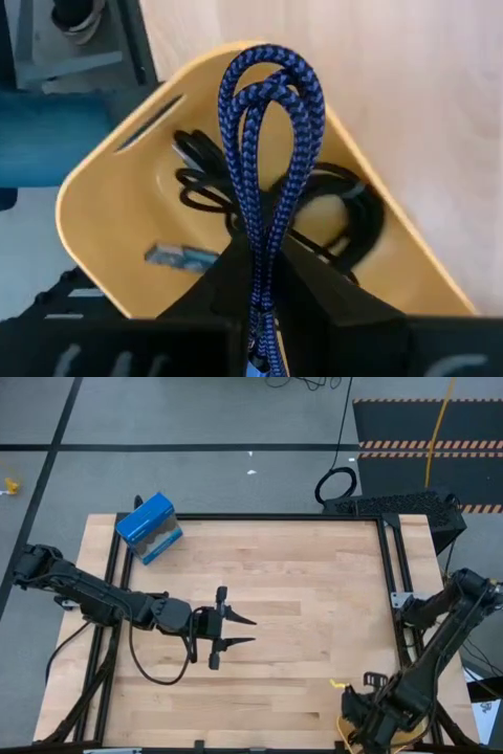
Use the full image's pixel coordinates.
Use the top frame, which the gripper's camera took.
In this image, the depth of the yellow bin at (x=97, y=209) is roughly 7.0 in.
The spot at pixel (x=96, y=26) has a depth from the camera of 36.1 in.
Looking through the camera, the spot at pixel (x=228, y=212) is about 8.3 in away.
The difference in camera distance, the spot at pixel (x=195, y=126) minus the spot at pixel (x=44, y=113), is -10.1 in.
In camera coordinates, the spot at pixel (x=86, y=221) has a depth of 6.7 in.
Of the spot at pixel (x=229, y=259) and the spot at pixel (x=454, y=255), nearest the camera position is the spot at pixel (x=229, y=259).
